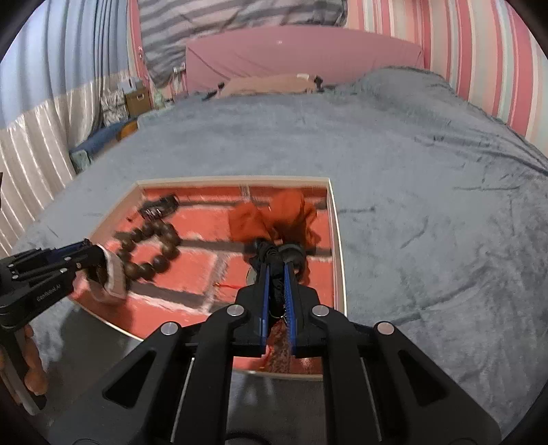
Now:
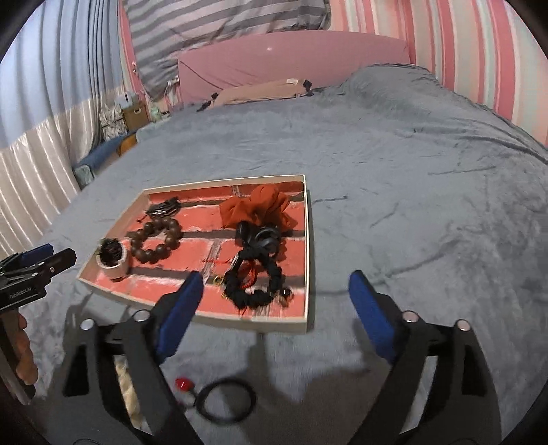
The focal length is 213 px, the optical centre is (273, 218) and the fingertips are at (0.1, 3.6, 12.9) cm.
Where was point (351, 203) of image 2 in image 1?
[378, 217]
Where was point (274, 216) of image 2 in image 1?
[297, 232]
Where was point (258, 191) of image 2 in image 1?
[280, 201]
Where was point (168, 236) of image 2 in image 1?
[165, 244]
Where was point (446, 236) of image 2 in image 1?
[476, 261]
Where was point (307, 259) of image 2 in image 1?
[336, 286]
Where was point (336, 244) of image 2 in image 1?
[366, 266]
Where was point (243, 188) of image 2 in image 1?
[255, 190]
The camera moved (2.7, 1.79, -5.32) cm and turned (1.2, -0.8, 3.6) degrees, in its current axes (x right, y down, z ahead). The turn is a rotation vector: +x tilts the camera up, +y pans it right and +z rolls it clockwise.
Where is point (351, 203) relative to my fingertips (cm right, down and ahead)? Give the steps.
Same point in image 1: (378, 217)
Lens distortion: too large to triangulate
Depth by eye ≈ 31.8 cm
Right of the camera ≈ 12.2 cm
Down from the camera ≈ -2.2 cm
From the fingertips = (right, down, depth) − fingertips = (12.2, -2.2, 31.8) − (0.1, 3.6, 12.9) = (12.1, -5.8, 18.9) cm
If I closed now, would that point be between the fingertips? no
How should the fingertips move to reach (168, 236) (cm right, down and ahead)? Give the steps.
Same point in image 1: (165, 244)
Lens distortion: too large to triangulate
Depth by eye ≈ 27.9 cm
Right of the camera ≈ -15.2 cm
Down from the camera ≈ 2.7 cm
From the fingertips = (right, down, depth) − fingertips = (-15.2, 2.7, 27.9) − (0.1, 3.6, 12.9) = (-15.3, -0.9, 15.0) cm
If I closed now, would that point be between the fingertips? no
